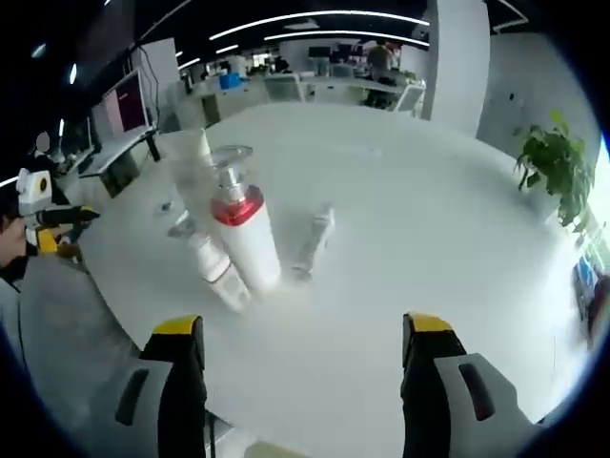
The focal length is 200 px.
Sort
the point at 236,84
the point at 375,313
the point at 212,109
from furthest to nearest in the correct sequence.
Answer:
the point at 212,109 → the point at 236,84 → the point at 375,313

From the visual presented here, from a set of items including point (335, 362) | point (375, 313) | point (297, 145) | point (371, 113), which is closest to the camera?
point (335, 362)

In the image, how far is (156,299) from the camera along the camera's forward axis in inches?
8.81

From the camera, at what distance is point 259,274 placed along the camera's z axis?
20.0cm

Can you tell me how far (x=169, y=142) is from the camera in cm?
13.1

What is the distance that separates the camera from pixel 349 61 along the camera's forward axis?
3.05 m

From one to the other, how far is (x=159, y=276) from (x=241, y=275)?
6.54 inches

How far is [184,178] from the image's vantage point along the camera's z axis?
15.2 cm

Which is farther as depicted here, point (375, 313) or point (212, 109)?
point (212, 109)

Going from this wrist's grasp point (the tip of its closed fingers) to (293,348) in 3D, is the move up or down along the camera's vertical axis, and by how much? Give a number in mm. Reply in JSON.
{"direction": "down", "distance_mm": 69}

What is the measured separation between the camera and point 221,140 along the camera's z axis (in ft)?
2.02

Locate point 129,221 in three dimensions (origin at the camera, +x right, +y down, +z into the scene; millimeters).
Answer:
(-417, -18, 354)

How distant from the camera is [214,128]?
756mm

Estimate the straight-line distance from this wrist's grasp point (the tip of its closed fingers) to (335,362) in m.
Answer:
0.09

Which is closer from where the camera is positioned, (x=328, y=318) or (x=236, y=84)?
(x=328, y=318)

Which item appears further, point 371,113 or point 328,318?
point 371,113

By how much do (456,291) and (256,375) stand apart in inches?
10.53

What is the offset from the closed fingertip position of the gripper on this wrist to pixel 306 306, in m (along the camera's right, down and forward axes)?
(-0.006, 0.033, 0.091)

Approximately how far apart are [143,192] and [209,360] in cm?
50.6

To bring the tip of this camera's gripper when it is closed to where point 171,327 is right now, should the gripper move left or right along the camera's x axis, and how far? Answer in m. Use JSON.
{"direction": "left", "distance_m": 0.079}

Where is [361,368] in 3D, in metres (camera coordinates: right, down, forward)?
(0.061, 0.142, 0.164)

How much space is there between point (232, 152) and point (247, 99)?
278.2 cm

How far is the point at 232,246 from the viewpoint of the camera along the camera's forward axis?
0.17m

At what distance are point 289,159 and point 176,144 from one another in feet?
1.15

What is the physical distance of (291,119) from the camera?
0.72 m

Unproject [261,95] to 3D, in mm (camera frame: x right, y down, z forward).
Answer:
(-514, -1696, 2127)
